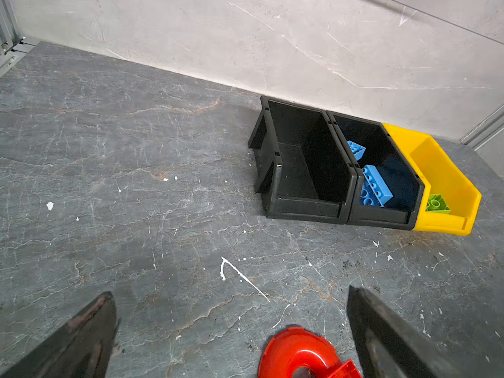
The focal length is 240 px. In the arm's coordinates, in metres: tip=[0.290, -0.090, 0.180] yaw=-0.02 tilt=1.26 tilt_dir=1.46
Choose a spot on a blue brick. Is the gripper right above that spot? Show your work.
Blue brick: pixel (379, 187)
Where the gripper would land: (184, 375)
Offset right in the image ≈ 0.284 m
Offset up in the image ≈ 0.231 m
Image right, in the arm's axes = (cos(yaw), sin(yaw)) = (cos(-0.02), sin(-0.02)) = (1.000, -0.020)
Image up, in the arm's axes = (-sin(yaw), cos(yaw)) = (0.020, 1.000)
Move = offset right × image right + offset up × image up = 0.284 × (1.000, -0.020) + 0.231 × (0.020, 1.000) = (0.289, 0.225) m
Target = tip + move = (0.290, -0.090) + (0.289, 0.225) = (0.579, 0.135) m
Length of the move = √(0.289² + 0.225²) = 0.366 m
Lined up (within 0.02 m)? 0.366 ≥ 0.02, so no
